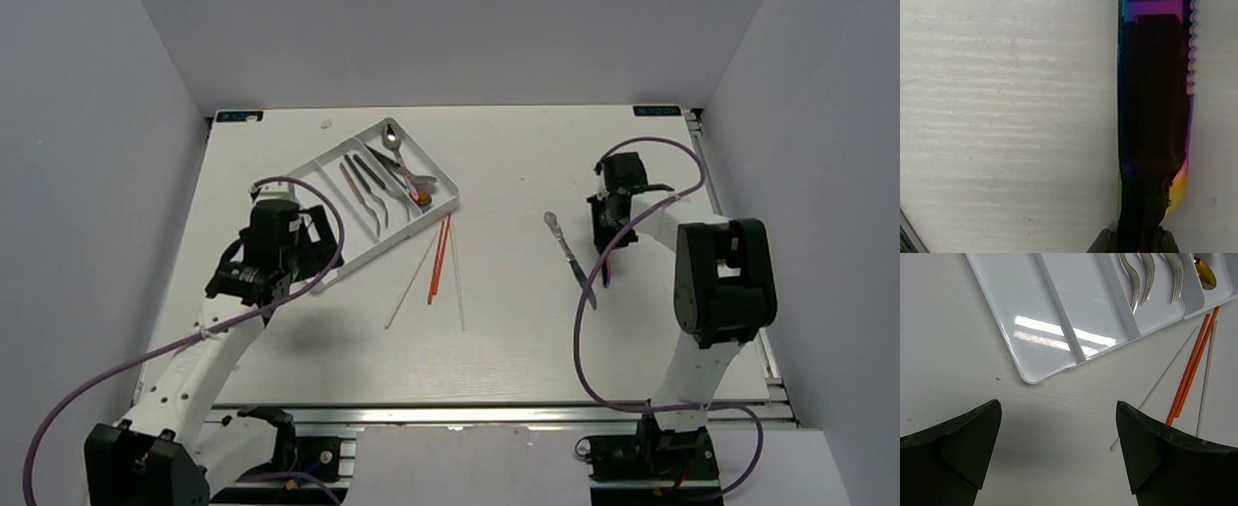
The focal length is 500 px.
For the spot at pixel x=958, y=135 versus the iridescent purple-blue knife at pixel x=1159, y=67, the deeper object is the spot at pixel x=958, y=135.
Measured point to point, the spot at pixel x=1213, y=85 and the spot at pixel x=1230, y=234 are 4.6 cm apart.
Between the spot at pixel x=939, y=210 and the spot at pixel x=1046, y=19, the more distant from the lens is the spot at pixel x=939, y=210.
